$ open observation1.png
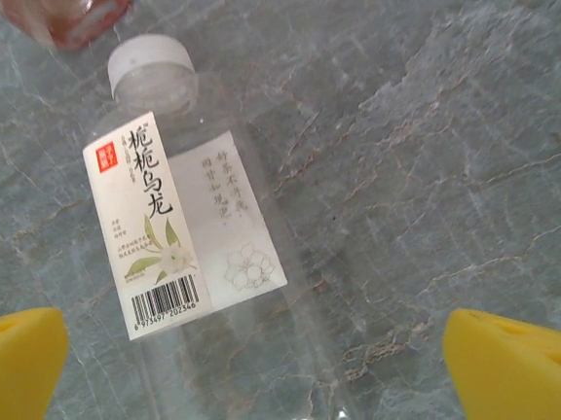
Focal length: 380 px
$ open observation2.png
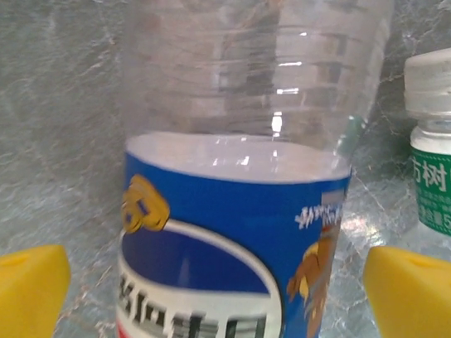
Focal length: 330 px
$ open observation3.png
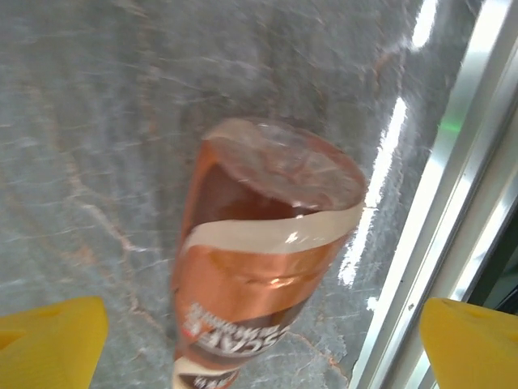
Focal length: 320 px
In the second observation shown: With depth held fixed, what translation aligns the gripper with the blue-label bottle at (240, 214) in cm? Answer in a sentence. Adjust 0.5 centimetres to the right and 2.7 centimetres up.
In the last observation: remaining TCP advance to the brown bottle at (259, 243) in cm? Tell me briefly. About 0.7 centimetres, forward only.
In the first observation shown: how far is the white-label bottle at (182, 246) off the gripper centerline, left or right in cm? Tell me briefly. About 2.5 centimetres to the left.
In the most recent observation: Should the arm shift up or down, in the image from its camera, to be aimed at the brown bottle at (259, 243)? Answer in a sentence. It's up.
